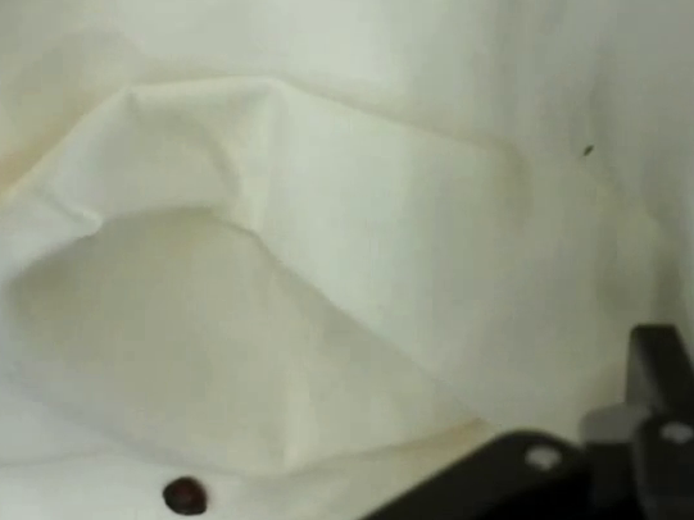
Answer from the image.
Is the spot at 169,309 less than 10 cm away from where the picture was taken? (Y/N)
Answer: N
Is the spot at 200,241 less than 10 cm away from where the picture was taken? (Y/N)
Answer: N
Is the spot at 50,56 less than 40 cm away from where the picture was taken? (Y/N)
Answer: Y
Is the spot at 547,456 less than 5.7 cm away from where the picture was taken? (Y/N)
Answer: N
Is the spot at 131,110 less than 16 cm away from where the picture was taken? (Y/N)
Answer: N
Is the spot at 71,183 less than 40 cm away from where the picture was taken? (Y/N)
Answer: Y
